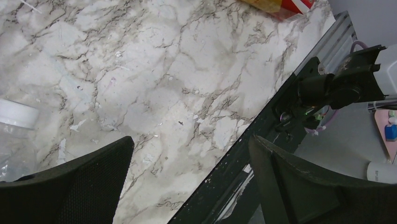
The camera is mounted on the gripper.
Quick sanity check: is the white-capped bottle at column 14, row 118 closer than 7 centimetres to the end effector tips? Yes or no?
no

